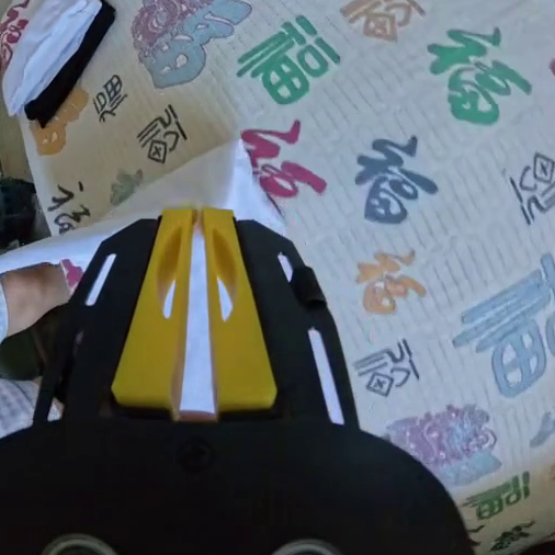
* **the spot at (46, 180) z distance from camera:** 41.7 cm
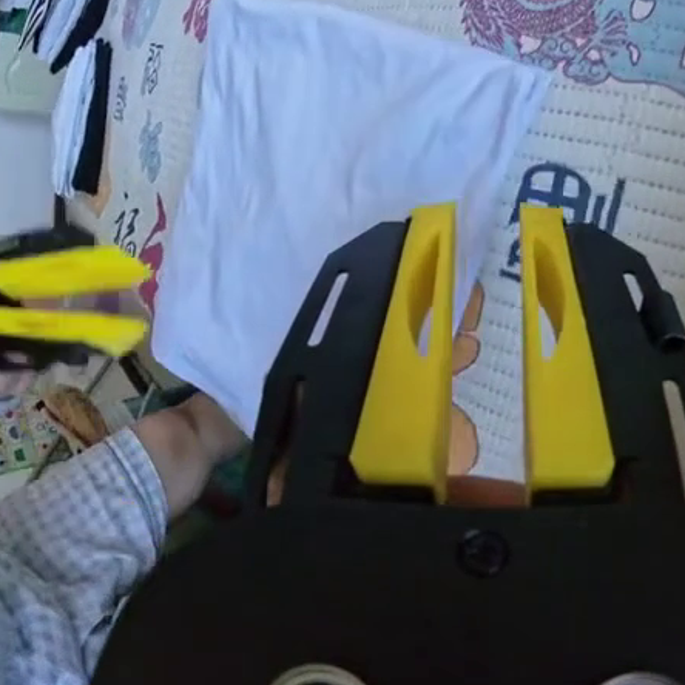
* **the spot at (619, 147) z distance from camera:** 15.6 cm
